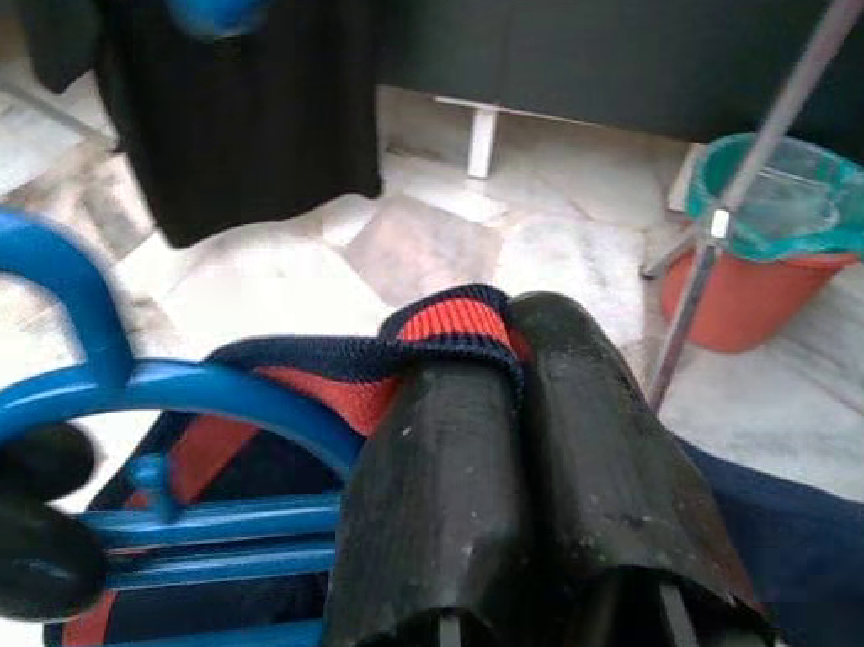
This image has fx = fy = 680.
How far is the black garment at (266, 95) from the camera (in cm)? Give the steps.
Physical size ≈ 36.8 cm
Opposite edges: (105, 101), (374, 91)
Size in pixels = √((374 - 105)² + (101 - 91)²) = 269 px
Distance = focal length × physical size / size in pixels = 680 × 36.8 / 269 = 93.0 cm
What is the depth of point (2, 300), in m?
1.095
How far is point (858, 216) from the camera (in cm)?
91.5
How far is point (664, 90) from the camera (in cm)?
99.1
